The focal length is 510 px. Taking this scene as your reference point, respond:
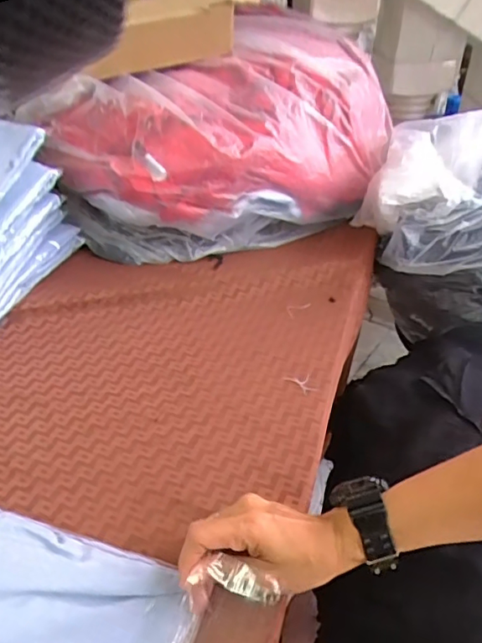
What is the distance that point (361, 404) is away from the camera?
65.8 centimetres

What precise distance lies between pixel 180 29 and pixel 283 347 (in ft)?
1.496

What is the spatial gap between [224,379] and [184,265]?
21.2 cm

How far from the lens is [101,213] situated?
723 mm

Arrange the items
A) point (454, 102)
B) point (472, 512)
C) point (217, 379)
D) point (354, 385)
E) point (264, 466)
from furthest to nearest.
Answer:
point (454, 102) > point (354, 385) > point (217, 379) > point (264, 466) > point (472, 512)

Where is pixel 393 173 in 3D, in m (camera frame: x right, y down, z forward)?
(0.210, -0.204, 0.697)

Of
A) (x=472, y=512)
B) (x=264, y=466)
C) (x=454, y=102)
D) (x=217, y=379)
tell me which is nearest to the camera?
(x=472, y=512)

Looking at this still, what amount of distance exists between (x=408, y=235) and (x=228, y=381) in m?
0.336

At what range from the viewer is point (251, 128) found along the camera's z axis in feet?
2.184

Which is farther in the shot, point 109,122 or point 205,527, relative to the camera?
point 109,122

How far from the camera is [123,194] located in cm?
64.2

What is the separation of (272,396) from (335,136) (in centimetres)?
40.0

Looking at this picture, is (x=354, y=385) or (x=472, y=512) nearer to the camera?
(x=472, y=512)

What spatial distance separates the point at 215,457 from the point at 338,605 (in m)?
0.191

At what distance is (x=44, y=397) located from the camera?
580mm

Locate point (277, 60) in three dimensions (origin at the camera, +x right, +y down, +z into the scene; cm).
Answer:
(5.3, -37.3, 72.2)

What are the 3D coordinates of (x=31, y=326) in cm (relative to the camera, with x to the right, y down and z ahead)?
(-27.6, 0.6, 67.2)

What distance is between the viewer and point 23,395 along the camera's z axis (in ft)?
1.908

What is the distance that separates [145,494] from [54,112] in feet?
1.658

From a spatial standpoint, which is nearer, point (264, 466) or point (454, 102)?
point (264, 466)

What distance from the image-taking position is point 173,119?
0.641 metres

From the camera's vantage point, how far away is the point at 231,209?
684mm

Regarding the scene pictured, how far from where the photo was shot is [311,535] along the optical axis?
1.289 ft
